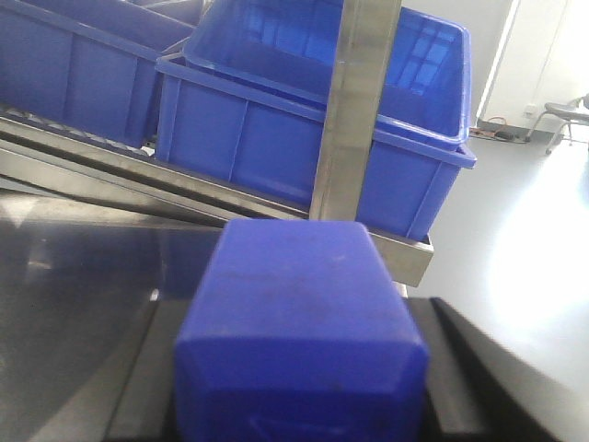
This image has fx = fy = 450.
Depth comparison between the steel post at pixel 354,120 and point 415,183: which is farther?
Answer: Point 415,183
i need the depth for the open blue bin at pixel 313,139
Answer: 0.680 meters
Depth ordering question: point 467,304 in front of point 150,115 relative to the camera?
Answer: No
